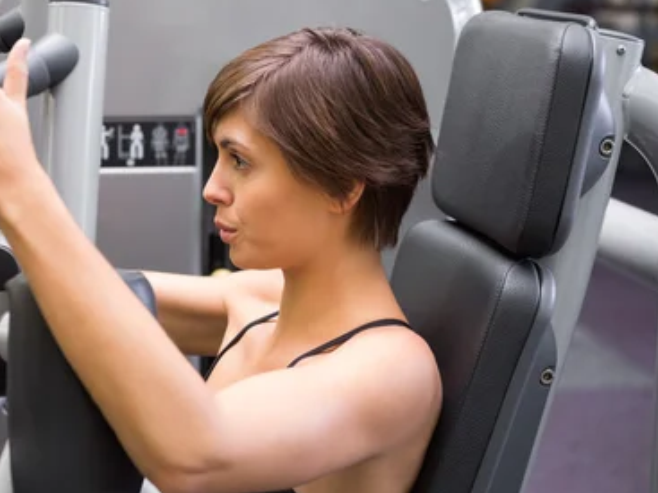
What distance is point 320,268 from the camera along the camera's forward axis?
110cm

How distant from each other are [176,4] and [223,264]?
34cm

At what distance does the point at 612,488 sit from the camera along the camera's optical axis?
302 centimetres

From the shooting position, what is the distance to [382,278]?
1130 millimetres

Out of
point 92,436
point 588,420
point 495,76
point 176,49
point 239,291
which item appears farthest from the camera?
point 588,420

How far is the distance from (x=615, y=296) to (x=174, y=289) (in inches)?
144

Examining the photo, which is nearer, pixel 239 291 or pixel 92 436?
pixel 92 436

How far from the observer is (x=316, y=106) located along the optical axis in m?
1.05

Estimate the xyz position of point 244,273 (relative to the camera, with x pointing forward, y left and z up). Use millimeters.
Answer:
(1309, 85, -27)

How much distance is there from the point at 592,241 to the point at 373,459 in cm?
28

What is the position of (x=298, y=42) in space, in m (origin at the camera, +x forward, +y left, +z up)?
(1.10, 0.03, 0.17)

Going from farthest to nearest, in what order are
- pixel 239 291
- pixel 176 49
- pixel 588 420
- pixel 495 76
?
pixel 588 420
pixel 176 49
pixel 239 291
pixel 495 76

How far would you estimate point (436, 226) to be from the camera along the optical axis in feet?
3.93

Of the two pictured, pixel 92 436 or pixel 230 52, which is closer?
pixel 92 436

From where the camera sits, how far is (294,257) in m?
1.08

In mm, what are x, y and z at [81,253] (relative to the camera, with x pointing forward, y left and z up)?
(864, 166, -5)

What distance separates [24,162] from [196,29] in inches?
29.5

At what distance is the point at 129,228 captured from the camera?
5.27 ft

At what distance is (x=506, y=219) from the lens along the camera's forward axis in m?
1.06

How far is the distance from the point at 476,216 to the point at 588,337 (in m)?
3.19

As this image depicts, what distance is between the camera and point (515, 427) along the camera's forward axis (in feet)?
3.59

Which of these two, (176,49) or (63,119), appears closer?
(63,119)

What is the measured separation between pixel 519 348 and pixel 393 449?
13 cm
